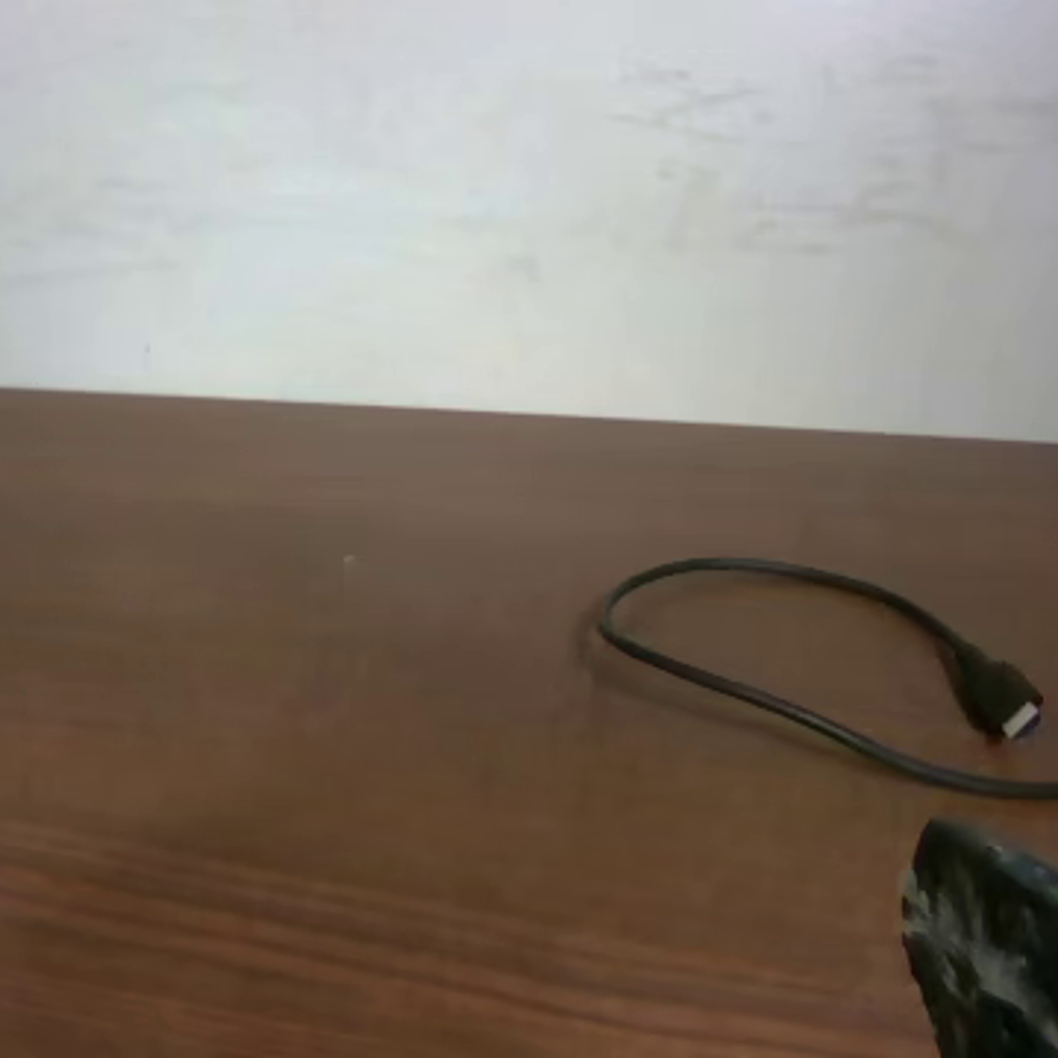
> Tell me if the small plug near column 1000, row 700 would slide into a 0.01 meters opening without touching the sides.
No
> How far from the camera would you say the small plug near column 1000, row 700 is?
14.1 inches
